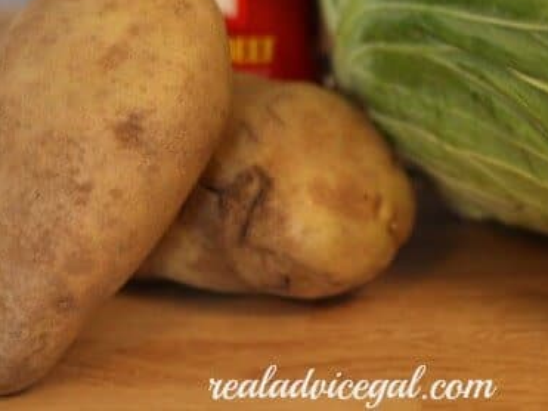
Operator: How about the russet potato @ <290, 200>, does it exceed 10 centimetres across?
A) No B) Yes
Robot: A)
Operator: From the camera, how far is the russet potato @ <290, 200>?
A) 65 centimetres B) 30 centimetres C) 14 centimetres
Robot: A)
